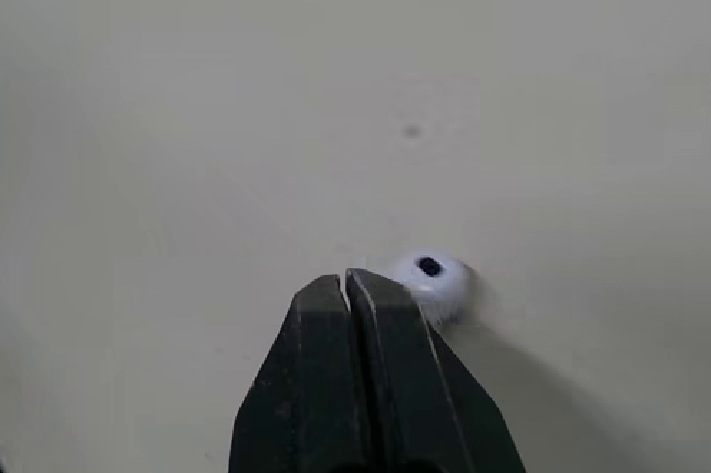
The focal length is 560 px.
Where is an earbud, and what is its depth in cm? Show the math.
Position in the image: (430, 281)
Edges: (410, 252), (464, 311)
Size in the image = sqrt((464 - 410)^2 + (311 - 252)^2) = 80 px
Actual size: about 1.6 cm
Distance from the camera = focal length * actual size / size in the image = 560 * 1.6 / 80 = 11.2 cm
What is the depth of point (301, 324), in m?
0.075
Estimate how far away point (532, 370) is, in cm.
10.3
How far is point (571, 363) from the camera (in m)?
0.101
